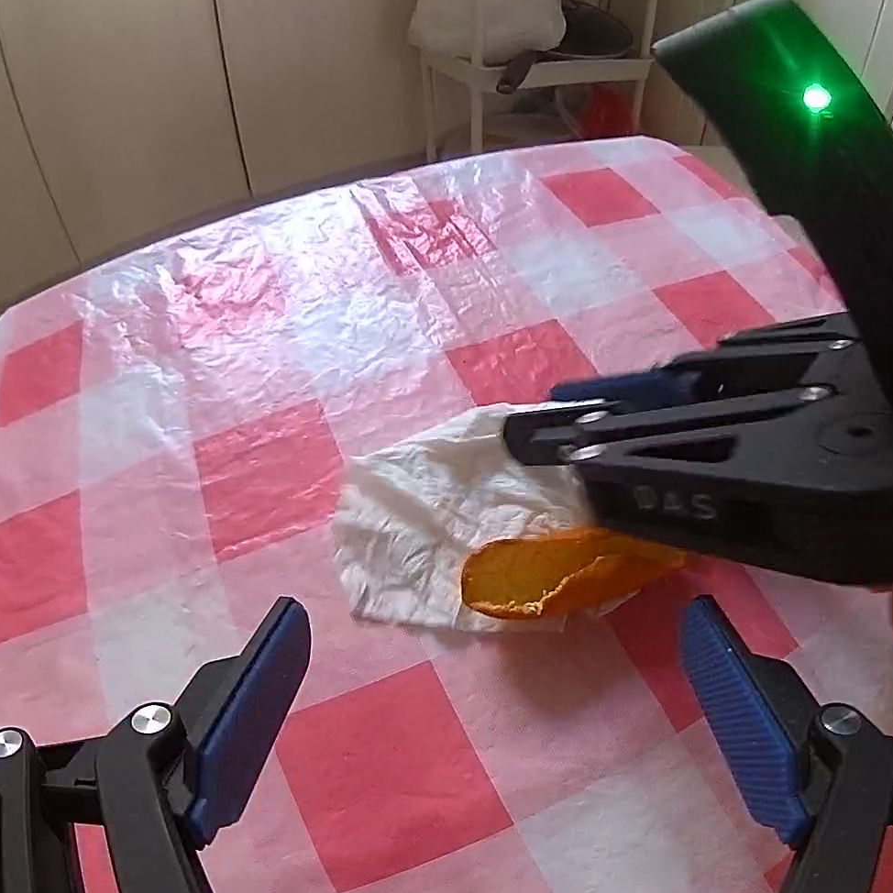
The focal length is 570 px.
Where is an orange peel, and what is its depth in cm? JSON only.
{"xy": [550, 580], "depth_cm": 15.6}
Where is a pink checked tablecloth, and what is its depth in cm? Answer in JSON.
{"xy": [277, 337], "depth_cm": 23.6}
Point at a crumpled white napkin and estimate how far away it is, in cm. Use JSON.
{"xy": [419, 521], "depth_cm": 18.3}
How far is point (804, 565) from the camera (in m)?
0.08
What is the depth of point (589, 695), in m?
0.16
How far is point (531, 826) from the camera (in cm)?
13.4
